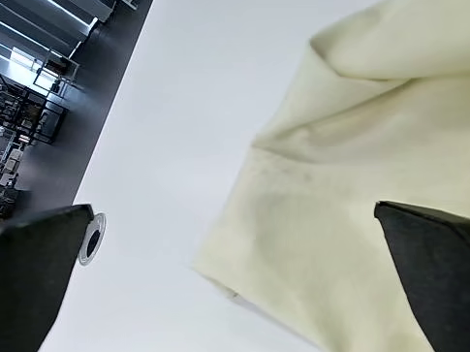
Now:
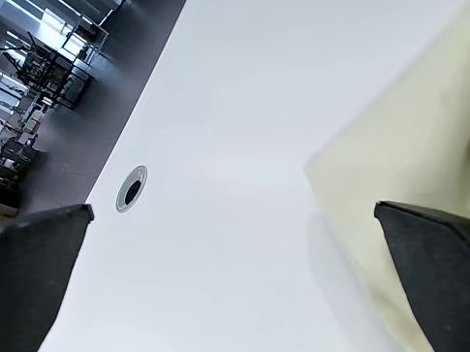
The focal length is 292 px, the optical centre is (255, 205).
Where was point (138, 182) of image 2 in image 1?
[97, 232]
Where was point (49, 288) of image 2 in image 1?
on the gripper
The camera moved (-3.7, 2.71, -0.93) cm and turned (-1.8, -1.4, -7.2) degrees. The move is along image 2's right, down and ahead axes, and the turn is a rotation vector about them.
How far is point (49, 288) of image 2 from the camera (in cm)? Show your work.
Same point in image 1: it moves with the camera, so can't triangulate
Depth: about 7.8 cm
